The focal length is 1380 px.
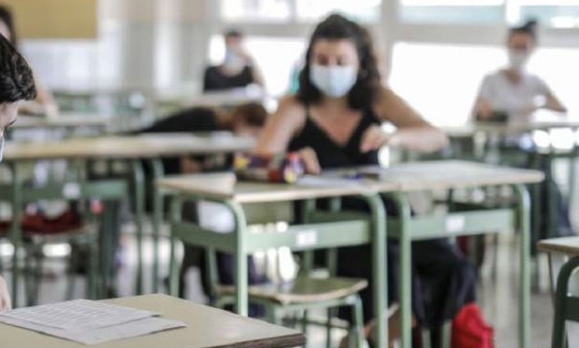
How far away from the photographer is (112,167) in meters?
6.63

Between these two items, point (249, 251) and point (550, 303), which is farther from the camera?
point (550, 303)

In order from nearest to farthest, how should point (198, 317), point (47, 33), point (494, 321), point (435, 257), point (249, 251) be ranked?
point (198, 317) → point (249, 251) → point (435, 257) → point (494, 321) → point (47, 33)

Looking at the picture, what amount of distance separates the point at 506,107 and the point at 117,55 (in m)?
4.99

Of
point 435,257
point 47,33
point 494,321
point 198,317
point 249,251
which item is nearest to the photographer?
point 198,317

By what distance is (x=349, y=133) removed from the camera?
5118mm

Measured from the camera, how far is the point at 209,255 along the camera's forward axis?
4715 millimetres

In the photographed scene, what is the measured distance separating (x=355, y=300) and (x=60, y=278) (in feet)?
9.58

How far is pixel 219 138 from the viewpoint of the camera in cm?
674

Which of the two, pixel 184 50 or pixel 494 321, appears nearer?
pixel 494 321

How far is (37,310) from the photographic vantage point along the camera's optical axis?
2.54 m

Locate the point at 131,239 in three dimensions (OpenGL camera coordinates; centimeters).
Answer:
(-97, -40, -846)

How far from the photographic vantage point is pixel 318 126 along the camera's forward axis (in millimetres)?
5121

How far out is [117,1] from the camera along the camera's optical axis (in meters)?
12.5

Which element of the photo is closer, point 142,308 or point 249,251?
point 142,308

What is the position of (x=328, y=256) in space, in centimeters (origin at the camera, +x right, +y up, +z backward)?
(14, -30, -496)

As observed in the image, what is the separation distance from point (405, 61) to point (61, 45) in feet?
10.4

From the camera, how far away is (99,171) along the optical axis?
7345 millimetres

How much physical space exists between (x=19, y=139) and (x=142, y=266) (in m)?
1.23

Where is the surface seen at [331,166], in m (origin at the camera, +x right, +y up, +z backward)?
(0.15, 0.03, -5.07)

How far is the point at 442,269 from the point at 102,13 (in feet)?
25.9

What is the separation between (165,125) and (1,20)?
1131mm

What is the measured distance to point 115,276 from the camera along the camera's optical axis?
6.62 meters
